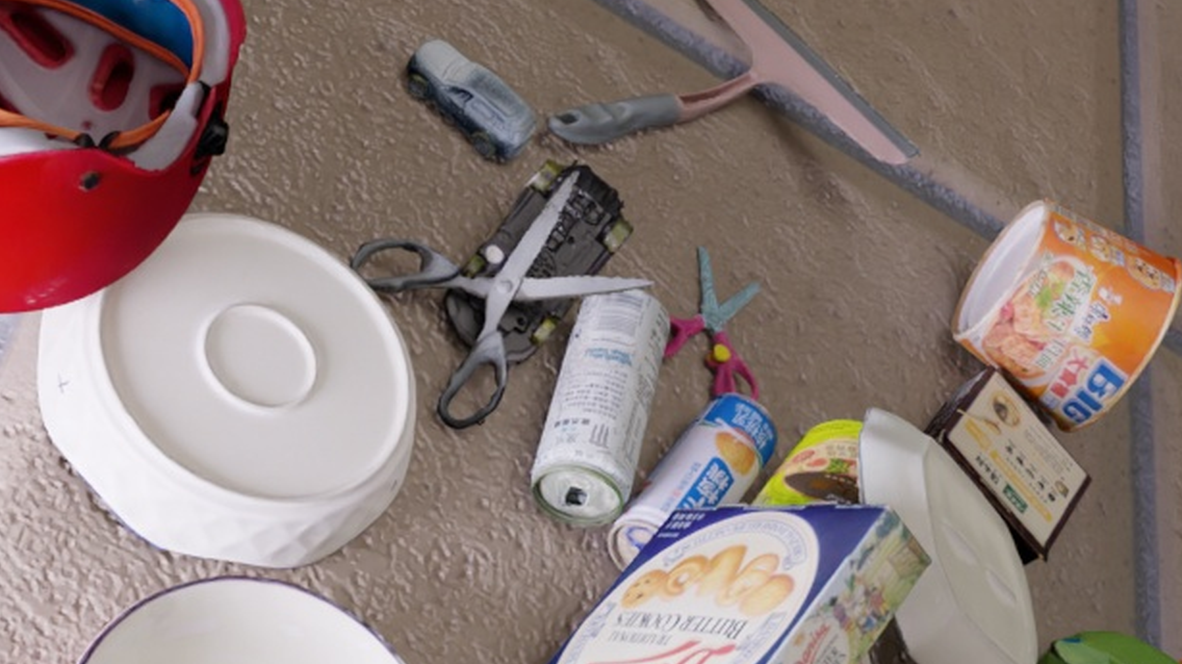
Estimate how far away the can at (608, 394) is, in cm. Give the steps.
Edge pixels: (635, 289), (569, 525)
Physical size ~ 14.5 cm
Apparent size = sqrt((635 - 569)**2 + (525 - 289)**2) = 245 px
Focal length ~ 1770 px
Depth = focal length * physical size / apparent size = 1770 * 14.5 / 245 = 104.8 cm
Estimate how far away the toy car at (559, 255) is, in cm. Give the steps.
Edge pixels: (603, 178), (465, 347)
Physical size ~ 13.4 cm
Apparent size = sqrt((603 - 465)**2 + (347 - 178)**2) = 218 px
Depth = focal length * physical size / apparent size = 1770 * 13.4 / 218 = 108.8 cm
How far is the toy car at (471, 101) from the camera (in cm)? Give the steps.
Edge pixels: (416, 48), (524, 147)
Physical size ~ 9.3 cm
Apparent size = sqrt((524 - 416)**2 + (147 - 48)**2) = 147 px
Depth = focal length * physical size / apparent size = 1770 * 9.3 / 147 = 112.0 cm
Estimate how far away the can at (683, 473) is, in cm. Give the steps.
Edge pixels: (759, 401), (621, 569)
Physical size ~ 13.0 cm
Apparent size = sqrt((759 - 621)**2 + (569 - 401)**2) = 217 px
Depth = focal length * physical size / apparent size = 1770 * 13.0 / 217 = 106.0 cm
